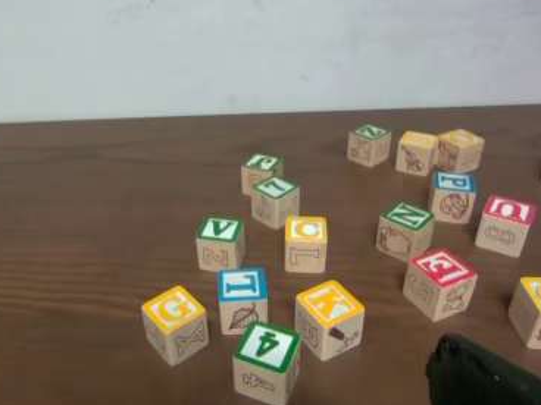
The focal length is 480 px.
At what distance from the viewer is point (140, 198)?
0.45 m

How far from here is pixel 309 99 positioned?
0.61 meters

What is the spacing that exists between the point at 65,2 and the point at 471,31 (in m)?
0.47

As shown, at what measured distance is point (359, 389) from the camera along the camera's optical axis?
11.03 inches

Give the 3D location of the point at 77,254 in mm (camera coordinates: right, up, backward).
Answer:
(-159, -43, -375)

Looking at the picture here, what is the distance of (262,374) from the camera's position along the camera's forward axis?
10.16 inches

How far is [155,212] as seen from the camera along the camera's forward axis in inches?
16.82

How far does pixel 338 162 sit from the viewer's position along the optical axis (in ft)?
1.66

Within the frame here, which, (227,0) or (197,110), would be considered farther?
(197,110)

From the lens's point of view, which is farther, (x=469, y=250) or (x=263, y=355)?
(x=469, y=250)

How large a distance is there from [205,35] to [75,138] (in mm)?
202

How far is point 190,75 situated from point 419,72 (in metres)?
0.28

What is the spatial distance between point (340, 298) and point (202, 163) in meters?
0.26

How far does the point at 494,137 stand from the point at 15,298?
1.623ft

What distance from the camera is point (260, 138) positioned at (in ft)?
1.81

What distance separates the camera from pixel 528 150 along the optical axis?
521 mm

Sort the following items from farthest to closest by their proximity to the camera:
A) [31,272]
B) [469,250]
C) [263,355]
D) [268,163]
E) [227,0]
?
[227,0], [268,163], [469,250], [31,272], [263,355]

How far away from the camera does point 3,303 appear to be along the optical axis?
32.6cm

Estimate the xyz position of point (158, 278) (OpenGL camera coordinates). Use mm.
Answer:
(-85, -57, -353)

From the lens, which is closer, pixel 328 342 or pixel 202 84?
pixel 328 342

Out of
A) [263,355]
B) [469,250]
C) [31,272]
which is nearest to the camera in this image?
[263,355]

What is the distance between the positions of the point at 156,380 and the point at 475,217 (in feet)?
0.95

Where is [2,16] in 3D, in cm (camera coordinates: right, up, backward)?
(-32.9, 23.0, -53.8)
